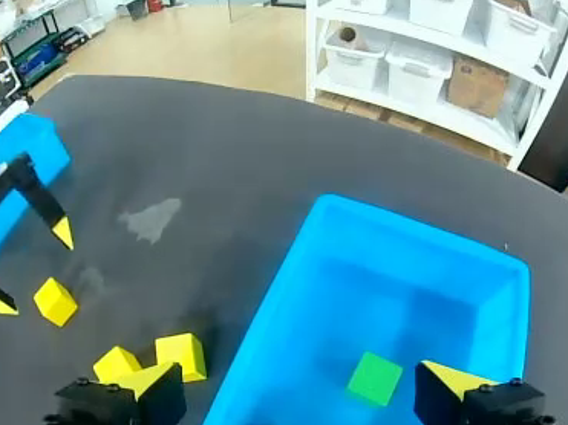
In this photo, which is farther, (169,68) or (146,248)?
(169,68)

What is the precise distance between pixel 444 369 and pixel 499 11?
1.365 metres

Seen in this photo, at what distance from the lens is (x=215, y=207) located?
0.331m

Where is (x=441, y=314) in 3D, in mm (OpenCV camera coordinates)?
(129, 81, 233)

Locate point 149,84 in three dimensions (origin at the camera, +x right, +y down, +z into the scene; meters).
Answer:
(-0.246, -0.238, 0.523)

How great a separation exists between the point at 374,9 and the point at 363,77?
1.144 feet

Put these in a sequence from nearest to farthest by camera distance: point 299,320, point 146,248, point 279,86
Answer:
point 299,320 → point 146,248 → point 279,86

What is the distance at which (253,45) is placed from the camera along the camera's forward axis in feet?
7.448

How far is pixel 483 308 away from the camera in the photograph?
225 mm

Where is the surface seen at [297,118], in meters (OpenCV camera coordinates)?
(0.016, -0.125, 0.416)

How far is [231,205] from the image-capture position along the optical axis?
0.330m

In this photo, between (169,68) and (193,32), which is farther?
(193,32)

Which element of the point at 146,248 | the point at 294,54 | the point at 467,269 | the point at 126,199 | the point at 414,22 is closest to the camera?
the point at 467,269

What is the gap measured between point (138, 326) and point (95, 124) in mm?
377

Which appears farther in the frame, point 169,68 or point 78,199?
point 169,68

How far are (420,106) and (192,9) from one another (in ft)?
10.439

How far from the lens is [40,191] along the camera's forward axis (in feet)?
0.735

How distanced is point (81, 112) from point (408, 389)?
64.9cm

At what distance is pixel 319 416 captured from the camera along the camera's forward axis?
195 mm

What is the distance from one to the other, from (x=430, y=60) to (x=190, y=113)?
1.237 meters

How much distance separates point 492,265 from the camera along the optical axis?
0.196 metres

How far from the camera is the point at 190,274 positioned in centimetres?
28.4

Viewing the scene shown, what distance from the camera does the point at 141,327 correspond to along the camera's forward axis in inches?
10.00
